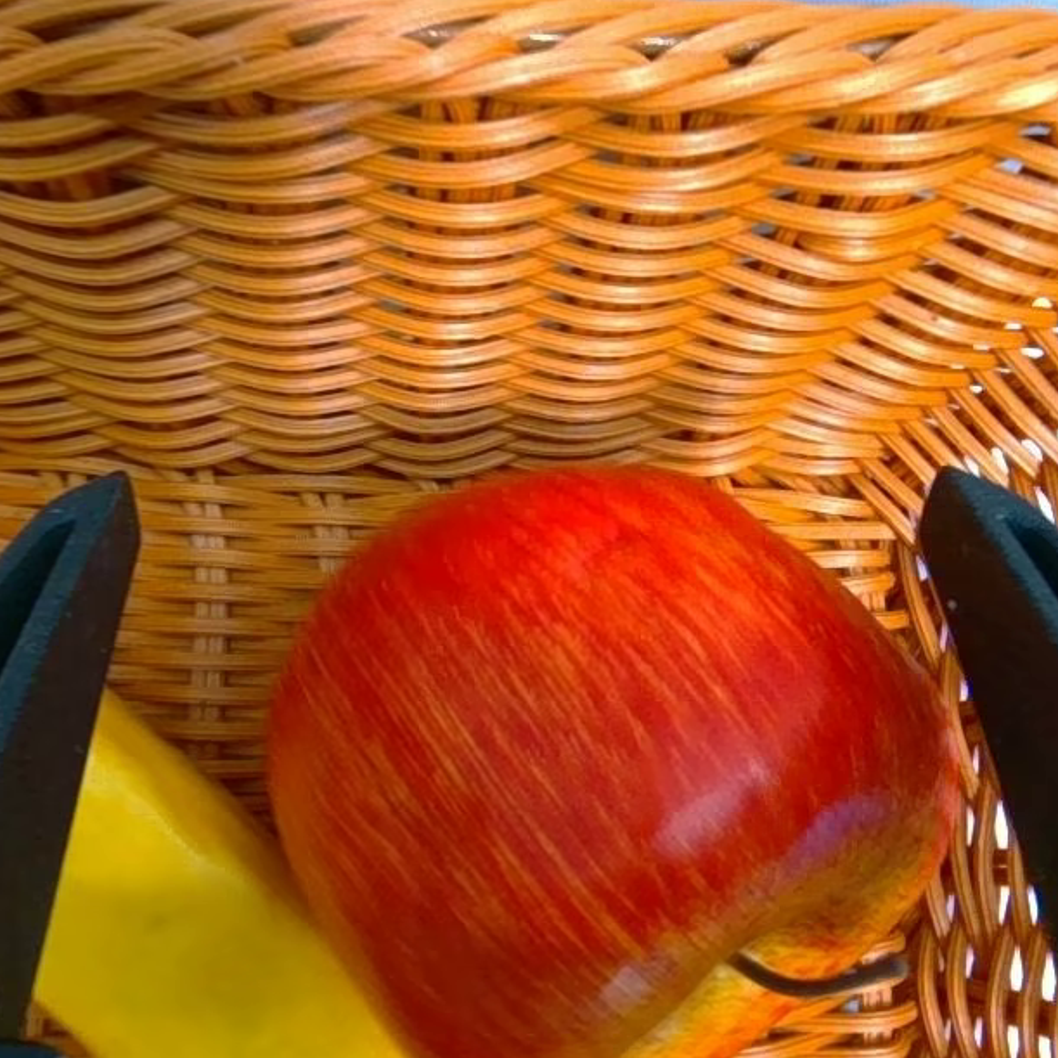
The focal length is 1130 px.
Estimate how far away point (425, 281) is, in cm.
15.0
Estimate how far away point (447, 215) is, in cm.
13.9
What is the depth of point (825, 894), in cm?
12.1
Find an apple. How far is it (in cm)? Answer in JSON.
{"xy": [615, 759], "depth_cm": 11.6}
